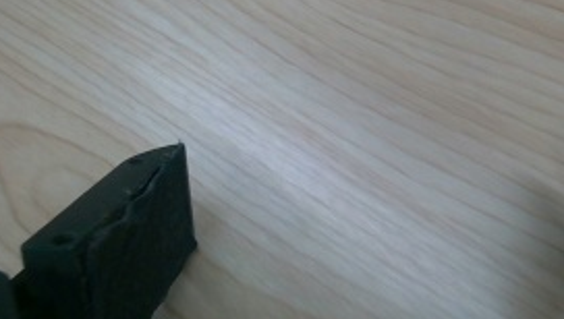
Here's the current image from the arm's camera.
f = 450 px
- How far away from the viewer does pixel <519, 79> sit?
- 10.9 cm.
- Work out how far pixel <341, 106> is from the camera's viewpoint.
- The camera is 11.1 cm from pixel <341, 106>.
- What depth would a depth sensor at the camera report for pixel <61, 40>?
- 12.9 cm.
